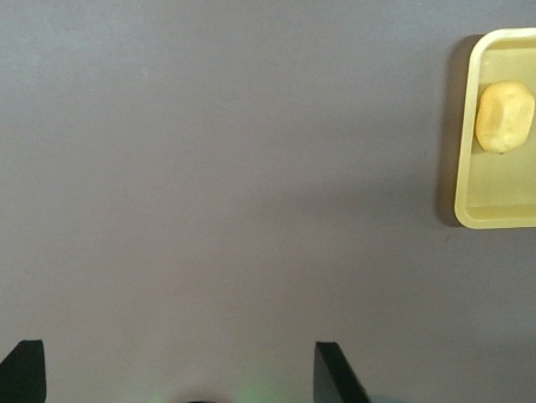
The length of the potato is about 0.091 m.
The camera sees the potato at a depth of 0.577 m.
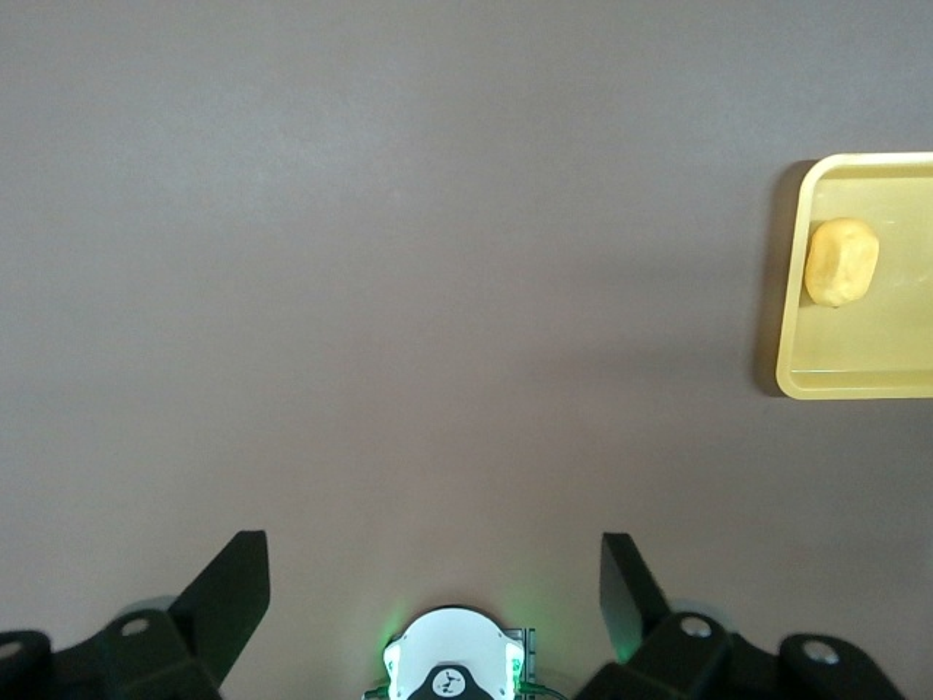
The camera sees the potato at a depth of 0.576 m.
